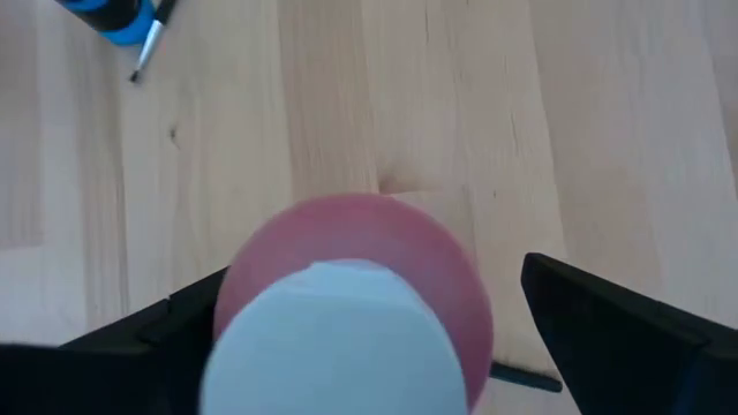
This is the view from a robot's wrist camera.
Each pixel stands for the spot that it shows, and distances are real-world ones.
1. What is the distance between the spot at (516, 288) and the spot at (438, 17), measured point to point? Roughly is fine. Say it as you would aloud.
Six inches
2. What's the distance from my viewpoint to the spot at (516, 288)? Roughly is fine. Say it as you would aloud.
Eight inches
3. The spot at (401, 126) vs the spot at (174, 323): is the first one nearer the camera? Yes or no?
No
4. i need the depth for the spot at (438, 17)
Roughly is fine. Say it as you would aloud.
Eight inches
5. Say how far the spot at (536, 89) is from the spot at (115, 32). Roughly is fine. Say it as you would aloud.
Nine inches
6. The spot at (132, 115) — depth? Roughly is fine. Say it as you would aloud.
Eight inches
